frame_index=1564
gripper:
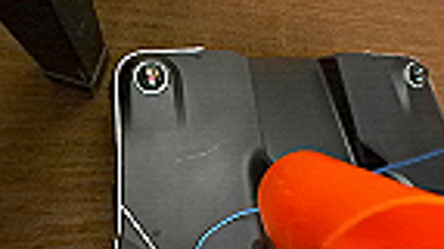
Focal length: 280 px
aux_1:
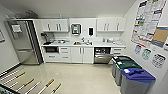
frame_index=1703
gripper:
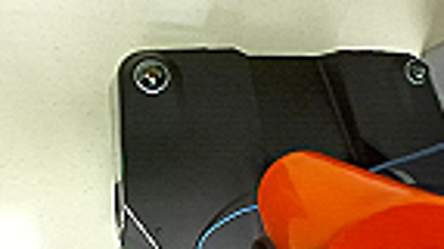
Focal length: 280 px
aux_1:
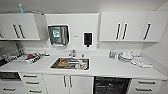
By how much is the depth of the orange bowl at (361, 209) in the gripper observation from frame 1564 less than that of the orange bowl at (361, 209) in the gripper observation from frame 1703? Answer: 4.5 centimeters
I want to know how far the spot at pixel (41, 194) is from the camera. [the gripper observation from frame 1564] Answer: 60.1 centimeters
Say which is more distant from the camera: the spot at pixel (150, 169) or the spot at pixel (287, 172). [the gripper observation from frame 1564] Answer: The spot at pixel (150, 169)
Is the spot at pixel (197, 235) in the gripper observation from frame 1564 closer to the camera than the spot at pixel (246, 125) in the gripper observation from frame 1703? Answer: Yes
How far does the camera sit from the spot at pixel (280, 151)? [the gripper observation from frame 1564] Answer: 50.2 centimeters
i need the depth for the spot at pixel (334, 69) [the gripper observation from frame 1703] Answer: 56.8 centimeters
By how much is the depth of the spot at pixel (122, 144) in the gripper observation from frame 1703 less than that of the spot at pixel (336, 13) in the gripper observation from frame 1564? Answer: 47.7 centimeters
